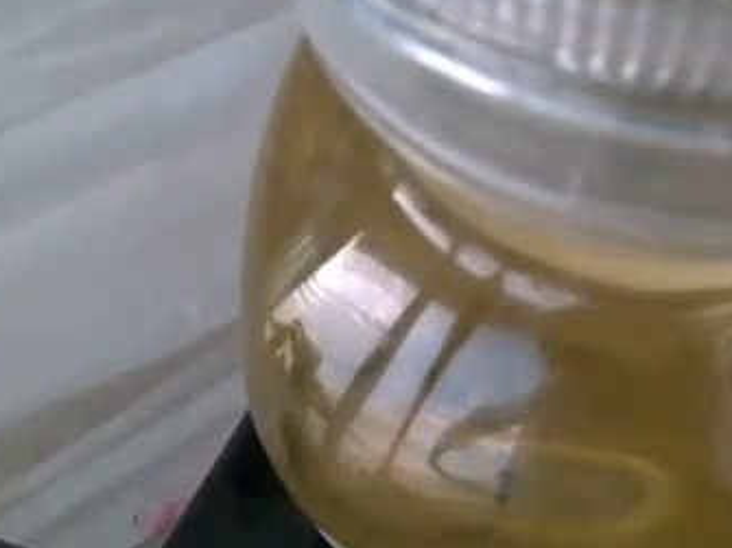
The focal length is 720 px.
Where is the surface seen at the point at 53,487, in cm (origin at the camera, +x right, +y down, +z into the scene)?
(-8.2, 5.8, 20.5)

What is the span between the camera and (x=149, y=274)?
20.2 cm

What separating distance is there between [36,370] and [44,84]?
86 millimetres

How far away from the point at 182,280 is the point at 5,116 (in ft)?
0.203

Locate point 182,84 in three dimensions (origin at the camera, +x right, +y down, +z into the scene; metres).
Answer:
(-0.040, -0.043, 0.173)

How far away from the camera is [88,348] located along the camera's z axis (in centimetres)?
20.9

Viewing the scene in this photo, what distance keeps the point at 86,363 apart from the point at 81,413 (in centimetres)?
1.5

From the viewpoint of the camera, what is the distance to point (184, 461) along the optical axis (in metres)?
0.203

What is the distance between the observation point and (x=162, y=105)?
0.571 feet

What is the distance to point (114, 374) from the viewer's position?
0.213 meters

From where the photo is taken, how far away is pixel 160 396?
0.212 metres

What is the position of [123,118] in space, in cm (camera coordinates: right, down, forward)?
(-5.2, -3.4, 17.2)

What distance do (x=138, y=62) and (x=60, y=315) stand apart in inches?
2.93

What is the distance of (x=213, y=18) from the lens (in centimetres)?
16.8

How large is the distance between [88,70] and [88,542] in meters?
0.118

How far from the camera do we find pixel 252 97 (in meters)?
0.183

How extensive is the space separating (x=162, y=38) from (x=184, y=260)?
2.41 inches

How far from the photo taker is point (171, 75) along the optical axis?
170mm
